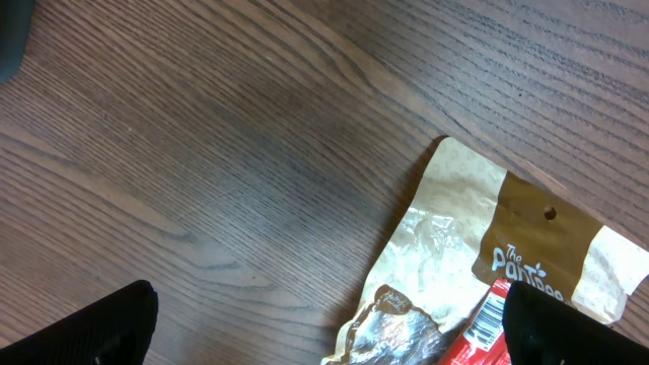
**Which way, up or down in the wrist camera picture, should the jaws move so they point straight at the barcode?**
Down.

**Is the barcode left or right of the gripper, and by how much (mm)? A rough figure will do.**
90 mm right.

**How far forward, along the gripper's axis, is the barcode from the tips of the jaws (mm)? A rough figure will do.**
59 mm.

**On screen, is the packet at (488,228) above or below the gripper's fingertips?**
Above.

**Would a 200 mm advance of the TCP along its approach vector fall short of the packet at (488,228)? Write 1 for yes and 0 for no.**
0

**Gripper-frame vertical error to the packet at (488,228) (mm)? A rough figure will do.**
35 mm down.

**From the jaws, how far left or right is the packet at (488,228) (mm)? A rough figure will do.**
95 mm right.

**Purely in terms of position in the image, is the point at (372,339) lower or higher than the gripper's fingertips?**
Lower.

